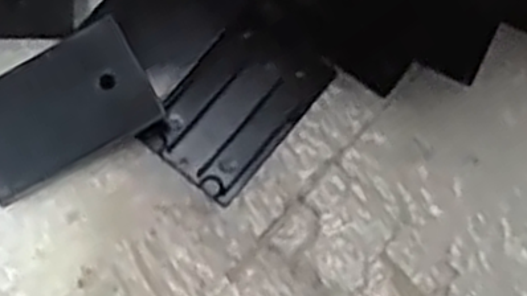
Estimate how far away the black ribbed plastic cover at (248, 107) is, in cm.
31.6
